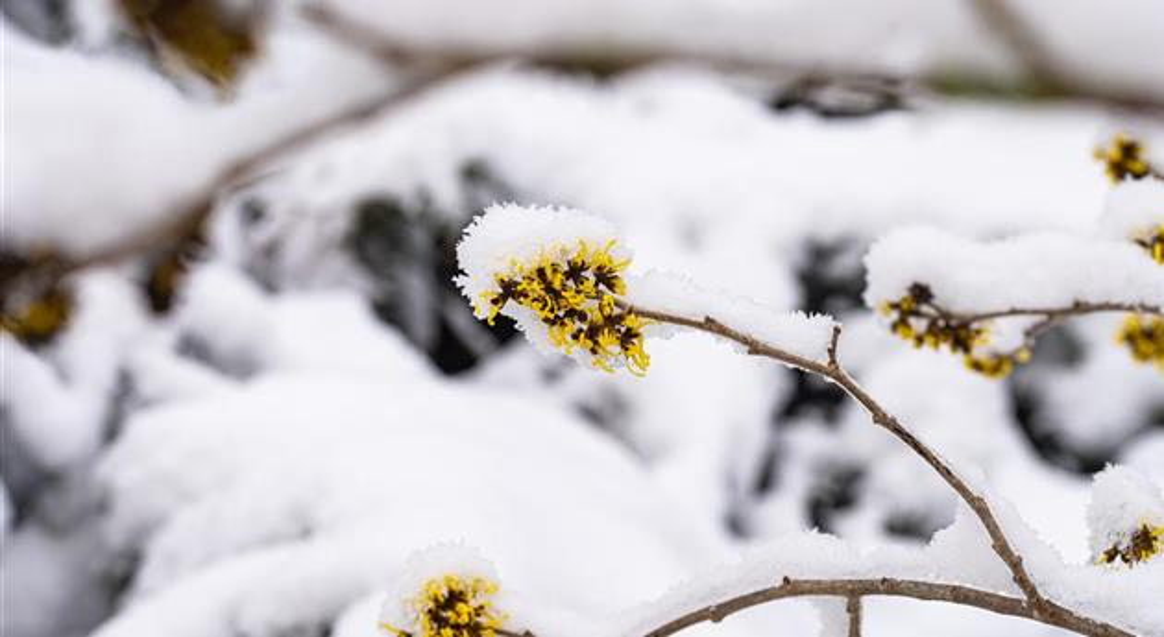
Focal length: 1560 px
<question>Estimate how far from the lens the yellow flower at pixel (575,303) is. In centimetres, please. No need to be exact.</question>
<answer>35 centimetres</answer>
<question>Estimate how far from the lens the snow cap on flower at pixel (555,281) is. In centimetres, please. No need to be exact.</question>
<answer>35 centimetres</answer>
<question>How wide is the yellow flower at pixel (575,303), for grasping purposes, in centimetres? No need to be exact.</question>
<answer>3 centimetres</answer>
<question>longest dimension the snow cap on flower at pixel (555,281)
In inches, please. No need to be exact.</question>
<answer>2 inches</answer>
